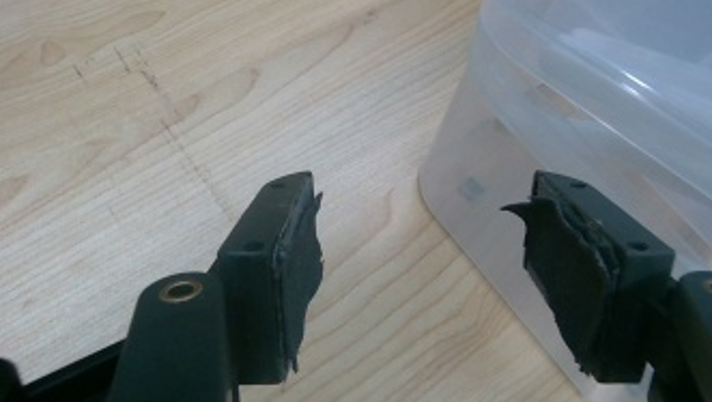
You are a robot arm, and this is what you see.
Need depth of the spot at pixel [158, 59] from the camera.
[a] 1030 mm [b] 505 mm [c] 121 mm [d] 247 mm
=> d
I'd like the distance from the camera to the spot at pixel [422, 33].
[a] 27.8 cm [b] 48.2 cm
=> a
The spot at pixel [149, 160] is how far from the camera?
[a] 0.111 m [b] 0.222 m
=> b
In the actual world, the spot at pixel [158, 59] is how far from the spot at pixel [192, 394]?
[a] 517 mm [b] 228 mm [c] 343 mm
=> b
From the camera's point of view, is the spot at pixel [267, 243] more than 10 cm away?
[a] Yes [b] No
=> b
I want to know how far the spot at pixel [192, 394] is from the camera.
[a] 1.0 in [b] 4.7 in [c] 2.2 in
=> c
